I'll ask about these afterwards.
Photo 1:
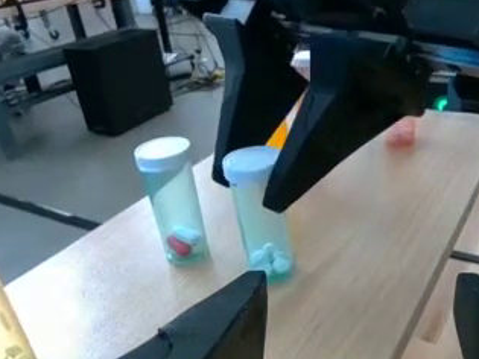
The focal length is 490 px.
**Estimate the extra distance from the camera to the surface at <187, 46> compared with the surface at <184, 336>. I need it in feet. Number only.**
15.6

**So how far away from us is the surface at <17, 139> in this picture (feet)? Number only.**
12.1

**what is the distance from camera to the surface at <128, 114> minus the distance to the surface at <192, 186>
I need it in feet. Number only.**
10.6

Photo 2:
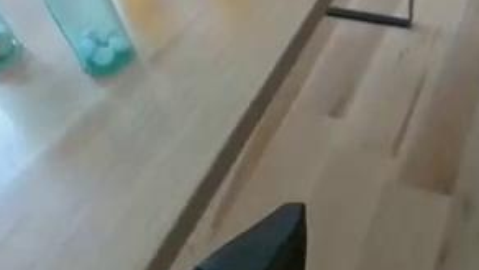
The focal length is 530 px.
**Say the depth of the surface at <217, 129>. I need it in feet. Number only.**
0.7

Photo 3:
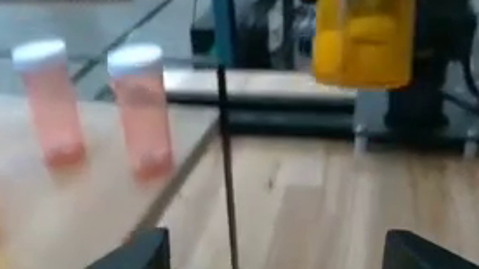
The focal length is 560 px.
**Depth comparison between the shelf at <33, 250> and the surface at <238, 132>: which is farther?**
surface at <238, 132>

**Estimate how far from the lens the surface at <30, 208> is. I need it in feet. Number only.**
0.9

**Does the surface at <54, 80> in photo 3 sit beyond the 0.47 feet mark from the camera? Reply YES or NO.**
YES

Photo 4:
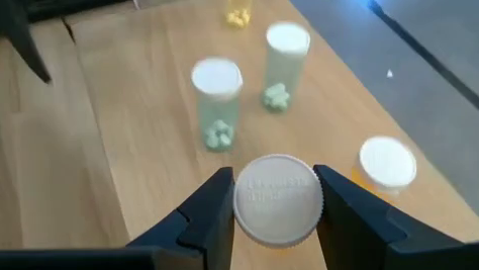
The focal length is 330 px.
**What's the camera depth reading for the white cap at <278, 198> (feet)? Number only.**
0.3

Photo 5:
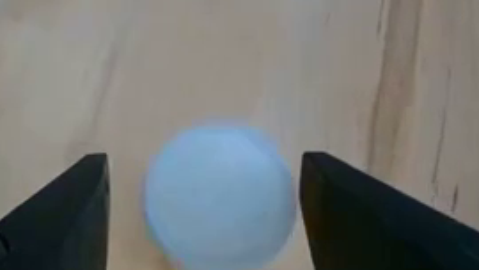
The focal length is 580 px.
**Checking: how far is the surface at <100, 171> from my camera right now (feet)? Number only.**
0.3

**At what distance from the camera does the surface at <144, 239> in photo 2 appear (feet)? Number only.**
0.6

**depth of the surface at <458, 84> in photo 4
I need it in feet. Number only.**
5.3

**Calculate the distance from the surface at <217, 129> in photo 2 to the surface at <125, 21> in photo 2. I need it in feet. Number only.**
0.3

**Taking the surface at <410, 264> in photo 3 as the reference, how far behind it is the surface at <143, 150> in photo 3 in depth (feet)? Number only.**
0.6

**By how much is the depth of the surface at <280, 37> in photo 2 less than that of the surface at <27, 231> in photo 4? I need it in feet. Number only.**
0.3

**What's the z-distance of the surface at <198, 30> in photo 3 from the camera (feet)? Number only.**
6.9

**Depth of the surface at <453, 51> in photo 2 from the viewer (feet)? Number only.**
1.3

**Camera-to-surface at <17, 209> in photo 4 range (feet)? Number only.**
1.1

